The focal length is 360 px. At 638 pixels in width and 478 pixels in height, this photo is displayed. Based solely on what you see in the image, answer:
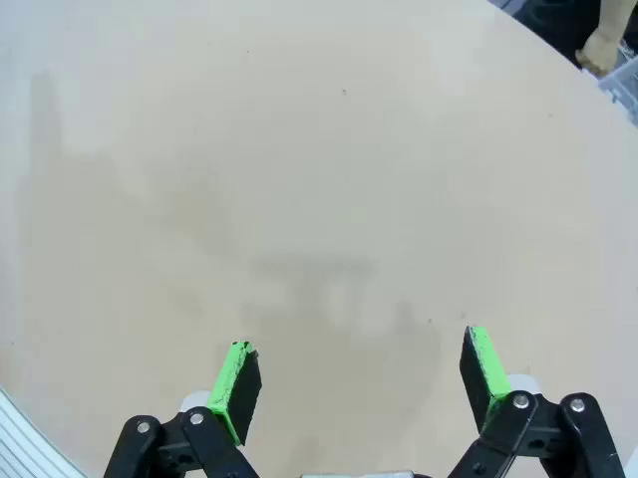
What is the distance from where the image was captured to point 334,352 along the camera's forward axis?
0.794ft

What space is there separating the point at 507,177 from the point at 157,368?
31.1 centimetres

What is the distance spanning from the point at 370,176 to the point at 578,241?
19.8 centimetres

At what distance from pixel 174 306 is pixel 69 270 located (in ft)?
0.324

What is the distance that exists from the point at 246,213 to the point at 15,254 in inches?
8.59

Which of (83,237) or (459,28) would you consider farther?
(459,28)

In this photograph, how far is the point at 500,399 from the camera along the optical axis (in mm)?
87

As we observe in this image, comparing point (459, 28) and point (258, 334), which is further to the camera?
point (459, 28)

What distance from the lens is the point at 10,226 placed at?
0.783ft

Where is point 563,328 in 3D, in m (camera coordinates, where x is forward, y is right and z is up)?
(0.252, 0.207, -0.070)

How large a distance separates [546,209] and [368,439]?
235 mm

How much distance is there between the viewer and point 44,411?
0.727ft

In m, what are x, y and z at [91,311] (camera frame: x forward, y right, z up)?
(0.236, -0.176, -0.050)

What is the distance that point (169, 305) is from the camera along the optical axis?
0.788 feet

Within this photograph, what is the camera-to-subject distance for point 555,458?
0.073 meters

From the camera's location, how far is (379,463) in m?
0.233

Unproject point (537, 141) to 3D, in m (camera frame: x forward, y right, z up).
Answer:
(0.272, 0.194, 0.093)

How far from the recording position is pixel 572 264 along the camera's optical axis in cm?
26.0

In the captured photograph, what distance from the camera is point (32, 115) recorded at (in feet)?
0.828

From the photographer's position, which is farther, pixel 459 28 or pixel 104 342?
pixel 459 28

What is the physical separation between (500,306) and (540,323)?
4.4cm
